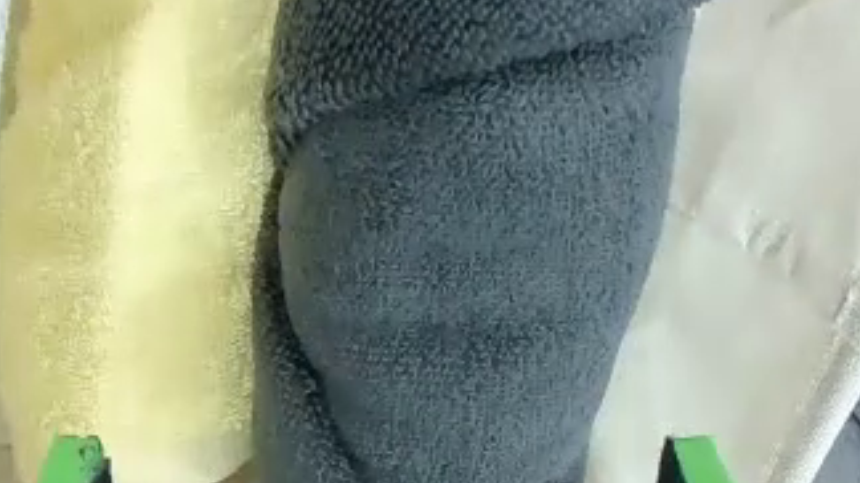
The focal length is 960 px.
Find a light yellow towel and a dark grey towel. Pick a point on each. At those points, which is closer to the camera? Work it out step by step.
Light yellow towel: pixel (144, 102), depth: about 17.7 cm
Dark grey towel: pixel (476, 157), depth: about 15.5 cm
Comparison: 15.5 < 17.7
Closer to the camera: dark grey towel
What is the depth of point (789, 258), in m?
0.25
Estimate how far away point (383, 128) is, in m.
0.16
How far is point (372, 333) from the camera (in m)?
0.17
